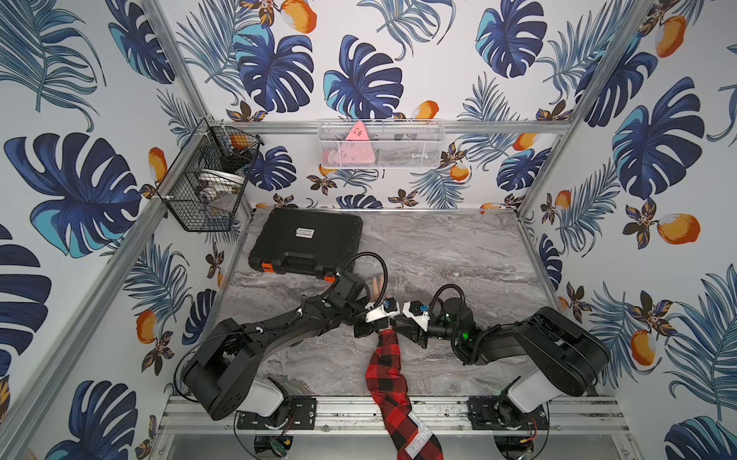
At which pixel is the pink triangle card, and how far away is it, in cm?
(357, 148), 92.8 cm
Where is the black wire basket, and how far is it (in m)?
(204, 188), 0.845 m
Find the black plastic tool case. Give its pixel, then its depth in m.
(316, 241), 1.067 m
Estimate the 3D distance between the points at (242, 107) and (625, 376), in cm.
134.5
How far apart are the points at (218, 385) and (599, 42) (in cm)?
119.3
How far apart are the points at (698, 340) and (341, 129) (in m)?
1.01
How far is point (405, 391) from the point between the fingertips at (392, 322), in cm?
18.2
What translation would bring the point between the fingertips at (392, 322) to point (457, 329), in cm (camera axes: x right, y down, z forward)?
15.0, -2.1, -13.5
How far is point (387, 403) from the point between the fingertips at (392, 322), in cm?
21.0
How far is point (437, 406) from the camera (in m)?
0.78
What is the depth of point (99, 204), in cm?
57.6
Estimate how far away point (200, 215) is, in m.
0.85
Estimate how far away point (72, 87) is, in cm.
52.9
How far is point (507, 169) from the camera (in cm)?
111.5
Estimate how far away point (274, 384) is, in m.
0.67
